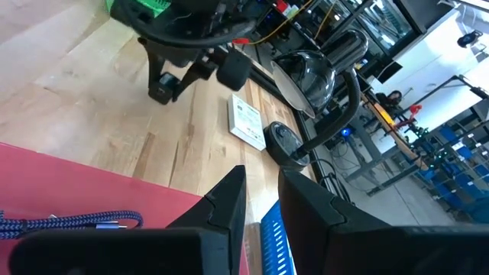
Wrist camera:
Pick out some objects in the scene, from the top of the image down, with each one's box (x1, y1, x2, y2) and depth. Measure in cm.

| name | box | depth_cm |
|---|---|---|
| white box | [228, 95, 266, 150] | 50.2 |
| red mat | [0, 144, 200, 274] | 18.1 |
| blue plastic basket | [261, 202, 294, 275] | 29.7 |
| blue braided cable | [0, 210, 143, 240] | 19.8 |

